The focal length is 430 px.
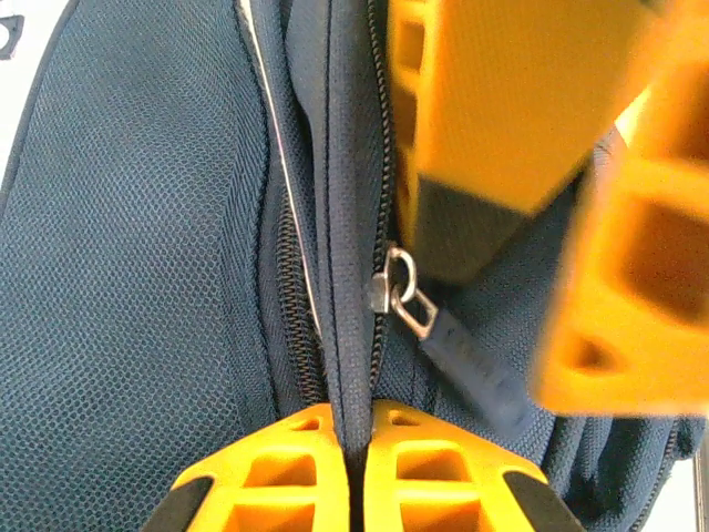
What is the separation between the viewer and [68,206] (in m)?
0.124

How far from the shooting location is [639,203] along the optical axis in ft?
0.122

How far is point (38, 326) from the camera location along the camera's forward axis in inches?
4.48

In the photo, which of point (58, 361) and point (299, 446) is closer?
point (299, 446)

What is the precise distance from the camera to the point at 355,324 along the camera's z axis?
0.245 feet

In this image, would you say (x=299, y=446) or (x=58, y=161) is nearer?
(x=299, y=446)

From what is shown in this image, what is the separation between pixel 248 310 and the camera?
0.108 m

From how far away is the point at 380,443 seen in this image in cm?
7.2

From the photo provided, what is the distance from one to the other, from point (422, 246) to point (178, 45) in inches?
4.17

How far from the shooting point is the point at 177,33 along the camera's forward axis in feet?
0.447

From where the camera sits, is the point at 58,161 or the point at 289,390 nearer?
the point at 289,390

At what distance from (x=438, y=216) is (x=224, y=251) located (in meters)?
0.058

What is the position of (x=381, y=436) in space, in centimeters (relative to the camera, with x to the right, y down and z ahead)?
(0.5, 3.0, 7.4)

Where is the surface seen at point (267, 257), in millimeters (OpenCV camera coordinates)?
(-21, -1, 109)

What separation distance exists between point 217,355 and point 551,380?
0.079 metres

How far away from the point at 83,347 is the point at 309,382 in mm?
61

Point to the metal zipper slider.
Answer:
[390,290]

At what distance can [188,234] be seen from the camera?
11.3cm
